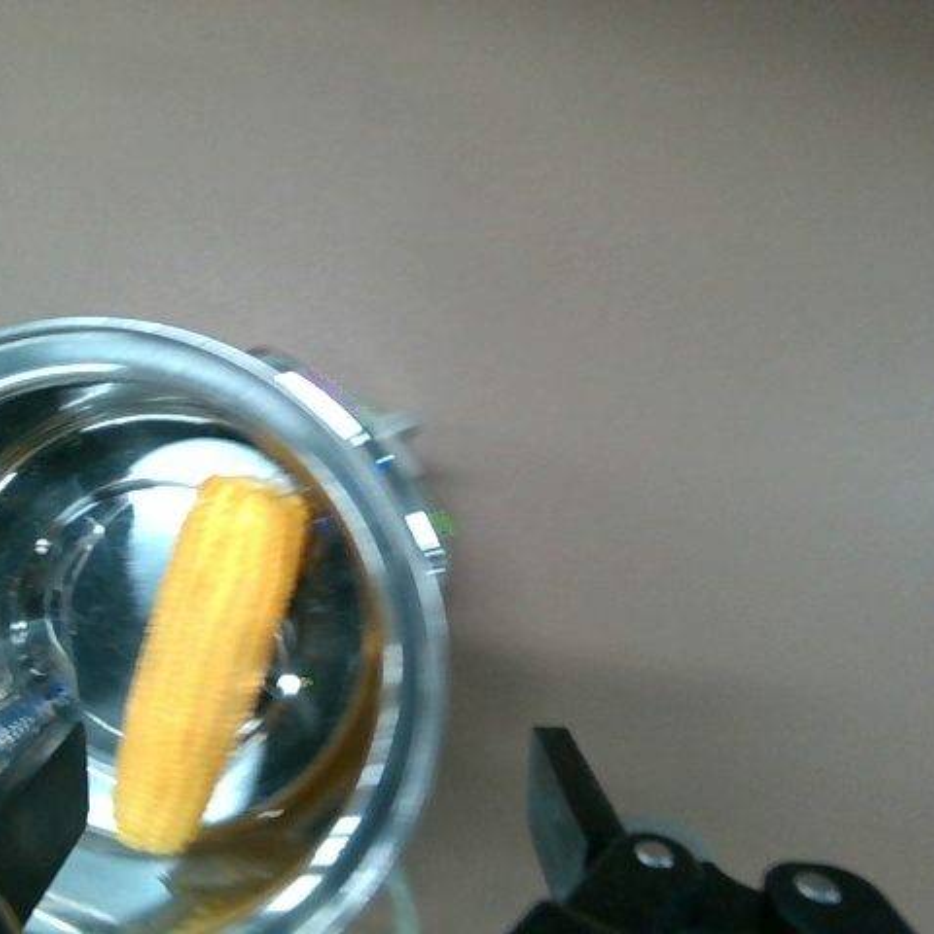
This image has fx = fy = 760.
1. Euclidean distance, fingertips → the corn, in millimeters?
116 mm
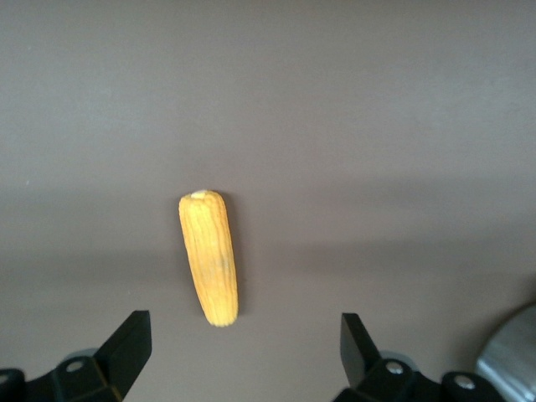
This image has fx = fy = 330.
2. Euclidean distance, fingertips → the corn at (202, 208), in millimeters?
185 mm
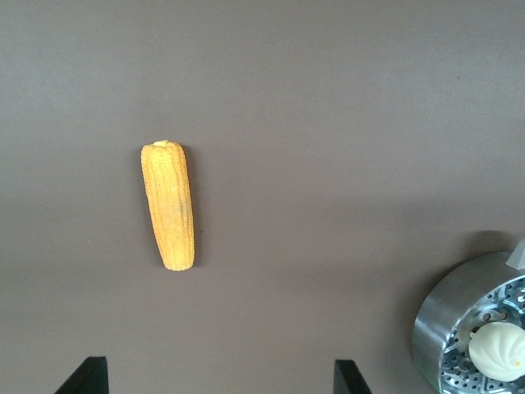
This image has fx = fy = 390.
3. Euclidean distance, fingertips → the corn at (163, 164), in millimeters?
304 mm
